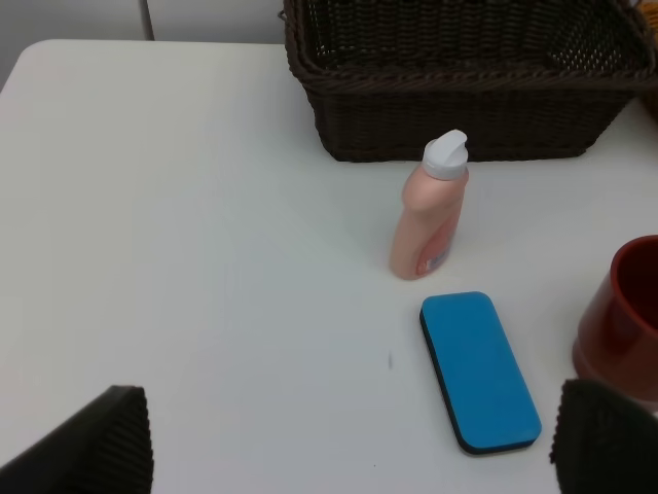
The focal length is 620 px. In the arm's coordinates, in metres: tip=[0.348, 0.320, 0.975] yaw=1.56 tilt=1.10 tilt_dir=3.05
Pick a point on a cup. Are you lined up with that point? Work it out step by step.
Cup: pixel (622, 320)
Where the gripper would land if it went straight down: below the image
Error right in the image ≈ 0.191 m
Error up in the image ≈ 0.144 m
Image right, in the arm's axes = (cos(yaw), sin(yaw)) = (cos(1.56), sin(1.56)) = (0.011, 1.000)
Image up, in the arm's axes = (-sin(yaw), cos(yaw)) = (-1.000, 0.011)
Move = error right * image right + error up * image up = 0.191 * (0.011, 1.000) + 0.144 * (-1.000, 0.011) = (-0.142, 0.193) m
New position = tip + move = (0.348, 0.320) + (-0.142, 0.193) = (0.206, 0.513) m
Length of the move = sqrt((-0.142)^2 + 0.193^2) = 0.240 m
Lined up (within 0.02 m)? 0.240 >= 0.02, so no
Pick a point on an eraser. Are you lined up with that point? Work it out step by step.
Eraser: pixel (478, 372)
Where the gripper would land if it went straight down: below the image
Error right in the image ≈ 0.130 m
Error up in the image ≈ 0.146 m
Image right, in the arm's axes = (cos(yaw), sin(yaw)) = (cos(1.56), sin(1.56)) = (0.011, 1.000)
Image up, in the arm's axes = (-sin(yaw), cos(yaw)) = (-1.000, 0.011)
Move = error right * image right + error up * image up = 0.130 * (0.011, 1.000) + 0.146 * (-1.000, 0.011) = (-0.145, 0.132) m
New position = tip + move = (0.348, 0.320) + (-0.145, 0.132) = (0.203, 0.452) m
Length of the move = sqrt((-0.145)^2 + 0.132^2) = 0.196 m
Lined up (within 0.02 m)? 0.196 >= 0.02, so no
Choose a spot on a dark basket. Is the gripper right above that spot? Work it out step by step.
Dark basket: pixel (463, 93)
Where the gripper would land if it went straight down: below the image
Error right in the image ≈ 0.125 m
Error up in the image ≈ 0.349 m
Image right, in the arm's axes = (cos(yaw), sin(yaw)) = (cos(1.56), sin(1.56)) = (0.011, 1.000)
Image up, in the arm's axes = (-sin(yaw), cos(yaw)) = (-1.000, 0.011)
Move = error right * image right + error up * image up = 0.125 * (0.011, 1.000) + 0.349 * (-1.000, 0.011) = (-0.348, 0.129) m
New position = tip + move = (0.348, 0.320) + (-0.348, 0.129) = (0.000, 0.449) m
Length of the move = sqrt((-0.348)^2 + 0.129^2) = 0.371 m
Lined up (within 0.02 m)? 0.371 >= 0.02, so no
